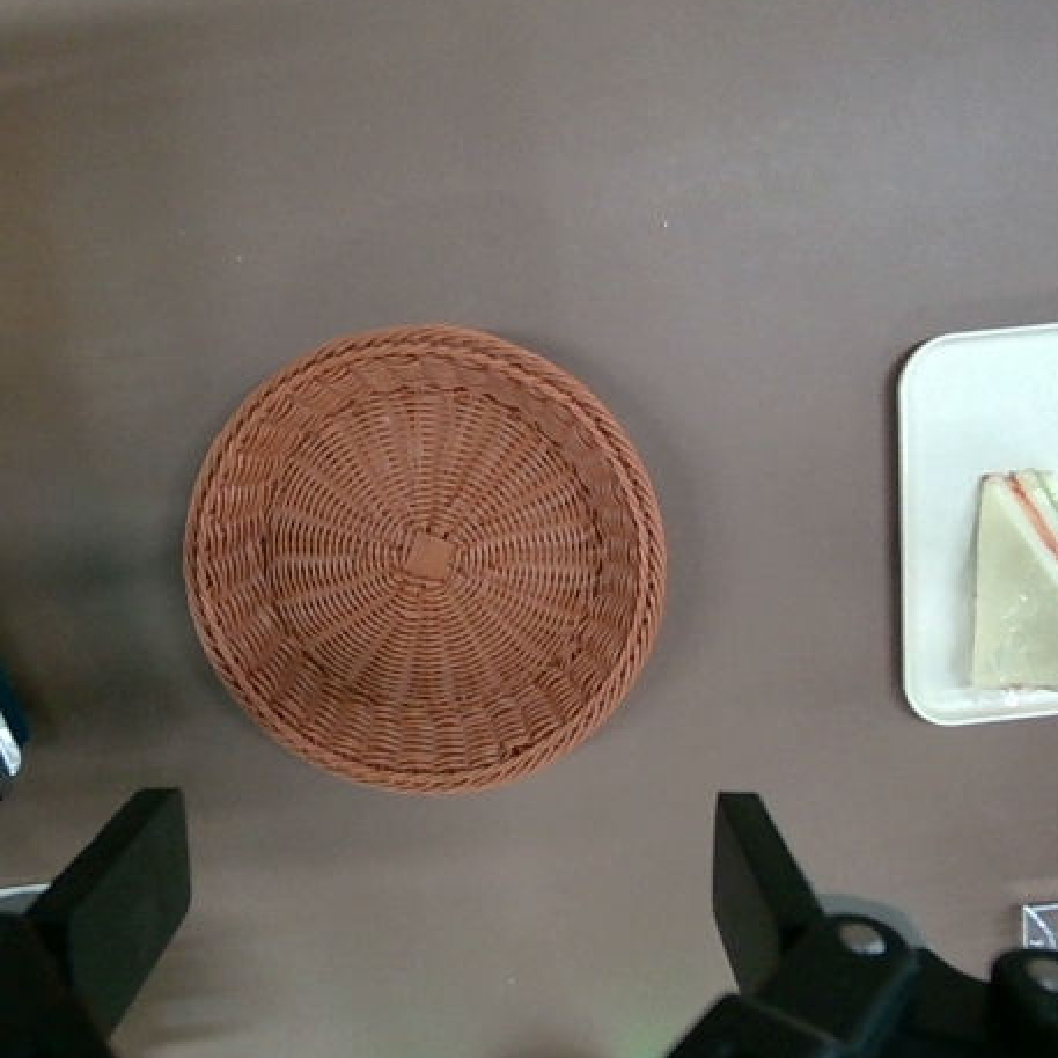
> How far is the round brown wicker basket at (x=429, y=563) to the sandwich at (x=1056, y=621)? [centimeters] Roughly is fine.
Around 39 cm
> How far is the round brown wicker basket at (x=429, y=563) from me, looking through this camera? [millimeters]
Around 586 mm
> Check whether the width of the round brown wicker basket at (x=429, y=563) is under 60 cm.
Yes
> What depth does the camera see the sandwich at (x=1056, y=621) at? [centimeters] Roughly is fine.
Around 54 cm
